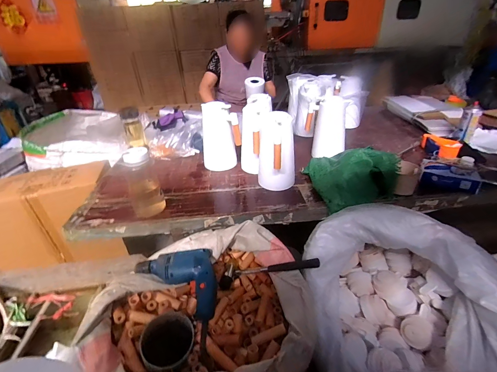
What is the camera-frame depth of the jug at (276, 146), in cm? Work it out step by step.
Opposite edges: (276, 111), (276, 191)
True size across the line of sight ≈ 27.2 cm
Apparent size = 191 − 111 = 80 px
Focal length ≈ 260 px
Distance = focal length × true size / apparent size = 260 × 27.2 / 80 = 88.4 cm
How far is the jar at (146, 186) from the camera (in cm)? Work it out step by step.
Opposite edges: (131, 147), (153, 216)
True size across the line of sight ≈ 21.0 cm
Apparent size = √((153 − 131)² + (216 − 147)²) = 72 px
Distance = focal length × true size / apparent size = 260 × 21.0 / 72 = 75.8 cm
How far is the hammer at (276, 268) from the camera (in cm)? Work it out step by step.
Opposite edges: (218, 283), (318, 258)
True size across the line of sight ≈ 27.0 cm
Apparent size = √((318 − 218)² + (283 − 258)²) = 103 px
Distance = focal length × true size / apparent size = 260 × 27.0 / 103 = 68.2 cm
